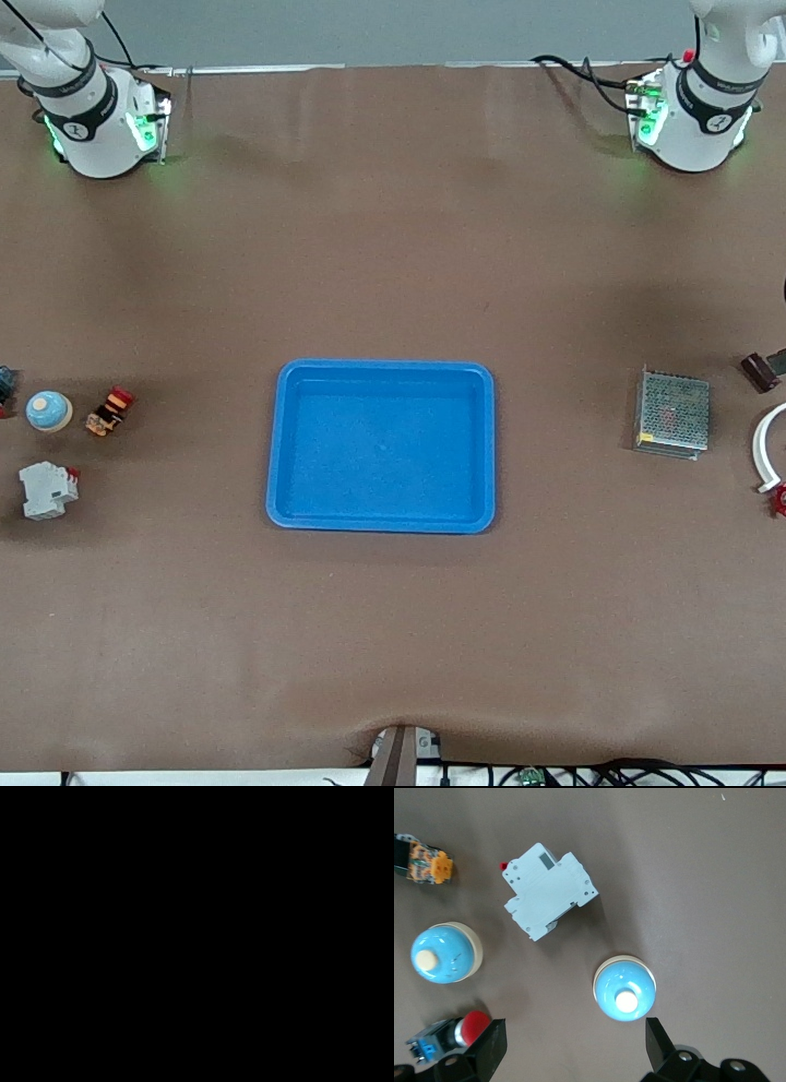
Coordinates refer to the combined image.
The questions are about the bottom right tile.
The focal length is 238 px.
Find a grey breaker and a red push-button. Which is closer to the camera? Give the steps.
Grey breaker: at (550, 890), depth: about 20.6 cm
Red push-button: at (463, 1030), depth: about 23.5 cm
Compare the depths: 20.6 < 23.5
Closer: grey breaker
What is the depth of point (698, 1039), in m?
0.256
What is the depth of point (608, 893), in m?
0.237
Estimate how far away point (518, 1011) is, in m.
0.265
